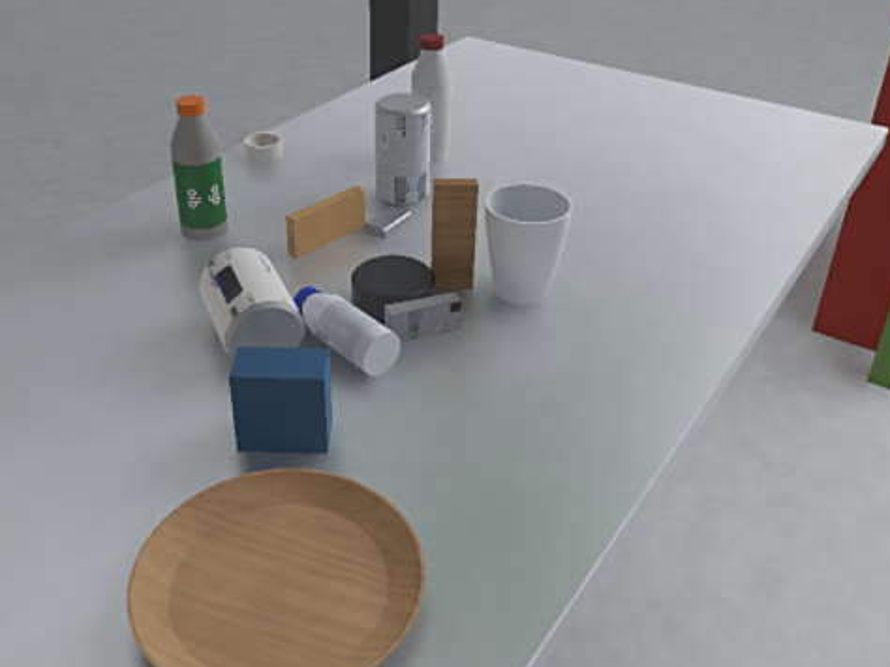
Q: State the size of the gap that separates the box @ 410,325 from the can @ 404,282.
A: Roughly 0.6 cm
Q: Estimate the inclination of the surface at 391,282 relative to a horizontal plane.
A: Roughly 0°
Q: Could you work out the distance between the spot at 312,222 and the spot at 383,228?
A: Roughly 8.7 cm
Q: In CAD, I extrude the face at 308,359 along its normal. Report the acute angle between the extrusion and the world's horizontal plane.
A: Roughly 90°
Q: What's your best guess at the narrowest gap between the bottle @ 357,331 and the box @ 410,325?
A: Roughly 1.4 cm
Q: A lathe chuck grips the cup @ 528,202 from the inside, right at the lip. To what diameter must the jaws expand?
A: Roughly 8.2 cm
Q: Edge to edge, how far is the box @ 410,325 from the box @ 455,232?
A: Roughly 5.7 cm
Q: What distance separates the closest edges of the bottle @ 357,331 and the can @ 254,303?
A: Roughly 0.8 cm
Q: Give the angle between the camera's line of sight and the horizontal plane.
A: Roughly 35°
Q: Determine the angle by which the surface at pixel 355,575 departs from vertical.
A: Roughly 90°
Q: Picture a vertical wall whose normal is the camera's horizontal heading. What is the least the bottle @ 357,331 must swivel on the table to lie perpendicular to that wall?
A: Roughly 45°
